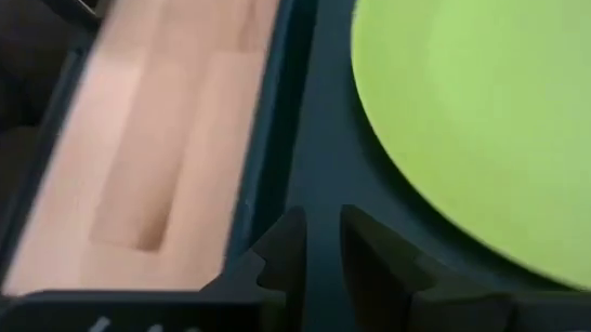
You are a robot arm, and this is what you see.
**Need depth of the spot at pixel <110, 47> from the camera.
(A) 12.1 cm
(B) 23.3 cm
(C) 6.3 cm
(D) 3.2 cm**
B

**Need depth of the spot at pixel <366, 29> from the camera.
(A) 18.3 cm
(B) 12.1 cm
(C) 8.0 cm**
A

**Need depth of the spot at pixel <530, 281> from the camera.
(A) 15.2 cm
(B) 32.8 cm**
A

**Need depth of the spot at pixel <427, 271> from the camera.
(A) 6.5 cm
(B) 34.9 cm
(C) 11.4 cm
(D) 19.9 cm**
A

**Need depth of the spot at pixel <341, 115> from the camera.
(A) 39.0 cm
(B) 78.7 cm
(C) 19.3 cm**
C

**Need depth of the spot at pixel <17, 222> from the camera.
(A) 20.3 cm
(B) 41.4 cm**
A

